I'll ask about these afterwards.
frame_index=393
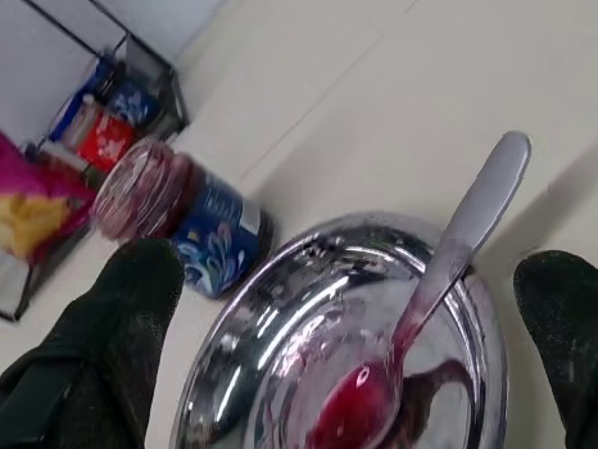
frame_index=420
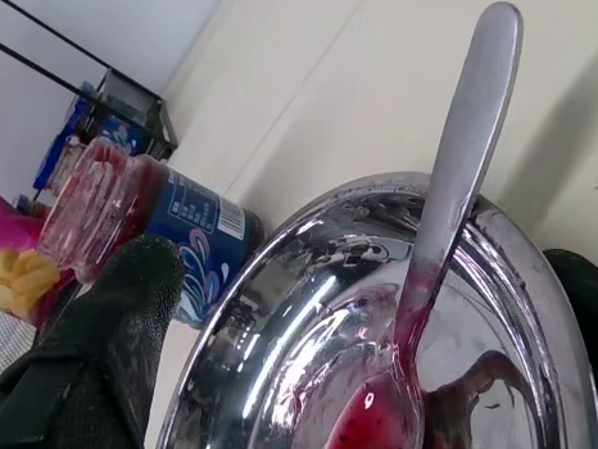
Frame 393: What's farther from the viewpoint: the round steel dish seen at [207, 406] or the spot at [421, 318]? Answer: That would be the round steel dish seen at [207, 406].
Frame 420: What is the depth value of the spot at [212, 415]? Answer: That's 17.5 cm.
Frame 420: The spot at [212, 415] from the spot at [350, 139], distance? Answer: Around 12.1 cm, point to point.
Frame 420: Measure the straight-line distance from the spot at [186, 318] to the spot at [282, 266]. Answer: I get 7.1 cm.
